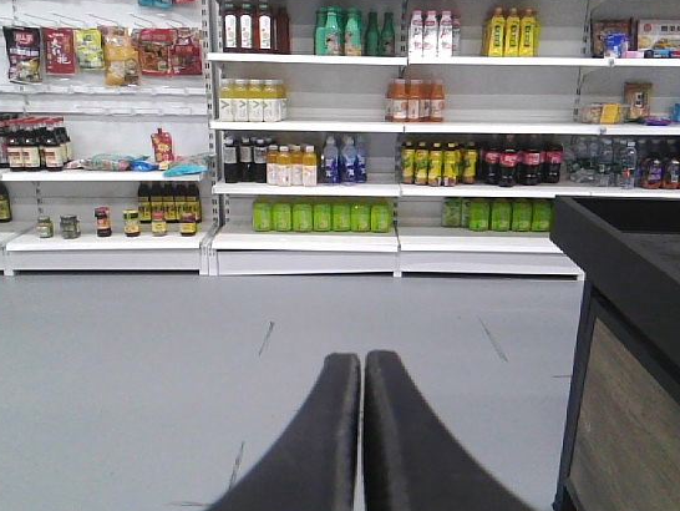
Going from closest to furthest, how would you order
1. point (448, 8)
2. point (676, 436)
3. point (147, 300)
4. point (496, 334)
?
point (676, 436) → point (496, 334) → point (147, 300) → point (448, 8)

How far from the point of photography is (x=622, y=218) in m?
1.247

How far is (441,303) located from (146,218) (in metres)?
1.524

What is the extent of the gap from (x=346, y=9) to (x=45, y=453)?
2.057 metres

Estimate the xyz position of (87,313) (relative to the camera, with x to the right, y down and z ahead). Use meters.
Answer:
(-0.994, 0.228, 2.483)

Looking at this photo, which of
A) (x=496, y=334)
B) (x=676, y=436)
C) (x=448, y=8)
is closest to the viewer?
(x=676, y=436)

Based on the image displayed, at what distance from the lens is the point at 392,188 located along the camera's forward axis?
2.848 meters

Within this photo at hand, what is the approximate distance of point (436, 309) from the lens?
99.71 inches

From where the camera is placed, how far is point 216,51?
2948 millimetres

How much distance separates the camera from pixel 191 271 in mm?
2920

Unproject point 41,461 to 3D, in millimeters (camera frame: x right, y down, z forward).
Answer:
(-749, 519, 1597)

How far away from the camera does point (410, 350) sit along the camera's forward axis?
7.163 feet

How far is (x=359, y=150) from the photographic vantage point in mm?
2884

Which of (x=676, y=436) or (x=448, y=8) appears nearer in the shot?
(x=676, y=436)

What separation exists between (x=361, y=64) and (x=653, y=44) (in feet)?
4.499

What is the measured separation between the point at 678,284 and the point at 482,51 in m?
2.278

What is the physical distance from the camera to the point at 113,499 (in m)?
1.468

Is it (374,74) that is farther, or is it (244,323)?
(374,74)

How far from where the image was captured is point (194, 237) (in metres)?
2.945

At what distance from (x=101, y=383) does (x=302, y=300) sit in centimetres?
88.8

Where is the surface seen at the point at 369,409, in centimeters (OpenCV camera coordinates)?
(0.5, 2.5, 10.0)

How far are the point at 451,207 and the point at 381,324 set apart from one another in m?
0.954

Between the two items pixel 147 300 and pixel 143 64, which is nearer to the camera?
pixel 147 300
